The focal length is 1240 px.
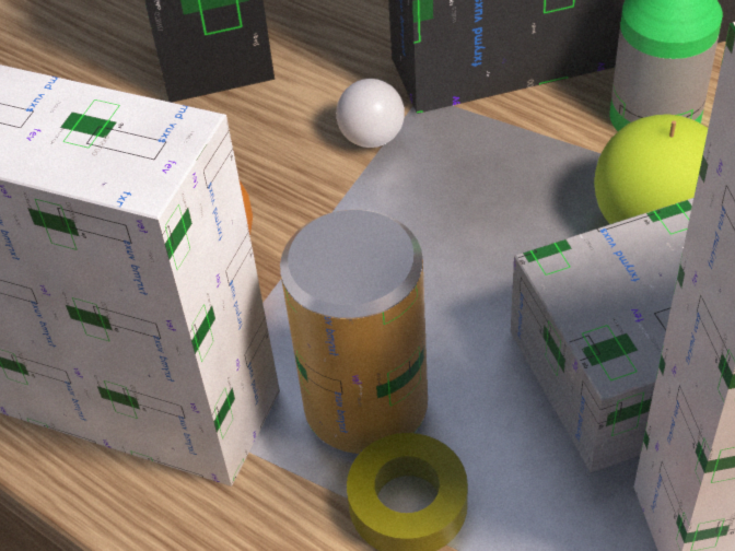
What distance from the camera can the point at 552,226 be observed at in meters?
0.735

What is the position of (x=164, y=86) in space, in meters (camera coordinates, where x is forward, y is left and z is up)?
(0.838, 0.138, 0.128)

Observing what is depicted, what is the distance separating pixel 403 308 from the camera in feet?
1.835

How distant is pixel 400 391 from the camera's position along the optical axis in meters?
0.604

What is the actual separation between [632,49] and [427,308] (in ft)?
0.645

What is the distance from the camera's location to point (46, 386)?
624 millimetres

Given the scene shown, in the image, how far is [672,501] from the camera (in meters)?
0.558

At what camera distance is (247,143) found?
797 millimetres

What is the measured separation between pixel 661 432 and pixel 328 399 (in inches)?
6.23

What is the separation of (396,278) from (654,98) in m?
0.268

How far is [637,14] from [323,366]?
0.967 feet

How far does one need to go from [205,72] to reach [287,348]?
225 millimetres

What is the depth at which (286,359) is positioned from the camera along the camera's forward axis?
683mm

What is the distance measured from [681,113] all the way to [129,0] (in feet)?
1.337

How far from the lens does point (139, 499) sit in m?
0.631

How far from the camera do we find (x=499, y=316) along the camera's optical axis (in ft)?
2.277

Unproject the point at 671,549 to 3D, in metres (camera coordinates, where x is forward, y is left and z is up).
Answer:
(0.573, -0.140, -0.126)

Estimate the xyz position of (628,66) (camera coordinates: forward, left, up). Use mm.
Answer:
(741, -156, 125)
